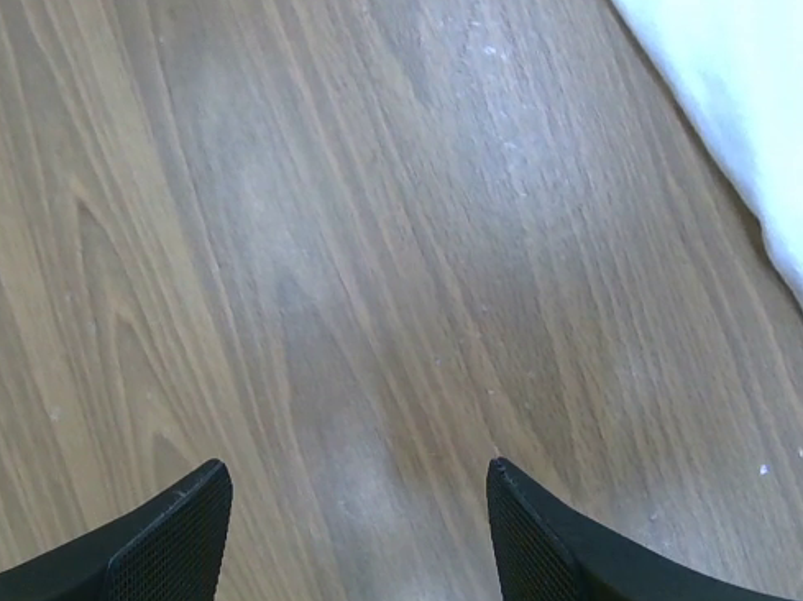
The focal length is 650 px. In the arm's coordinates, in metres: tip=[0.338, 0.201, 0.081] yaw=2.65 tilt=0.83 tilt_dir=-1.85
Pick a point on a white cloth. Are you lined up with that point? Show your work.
White cloth: at (787, 77)
Where the gripper would land if lowered vertically: (406, 435)
Error right in the image ≈ 0.106 m
Error up in the image ≈ 0.100 m
Image right, in the arm's axes = (cos(yaw), sin(yaw)) = (cos(2.65), sin(2.65)) = (-0.882, 0.472)
Image up, in the arm's axes = (-sin(yaw), cos(yaw)) = (-0.472, -0.882)
Move = error right × image right + error up × image up = 0.106 × (-0.882, 0.472) + 0.100 × (-0.472, -0.882) = (-0.141, -0.038) m
Target = tip + move = (0.338, 0.201) + (-0.141, -0.038) = (0.197, 0.163) m
Distance to move = √((-0.141)² + (-0.038)²) = 0.146 m
Lined up (within 0.02 m)? 0.146 ≥ 0.02, so no
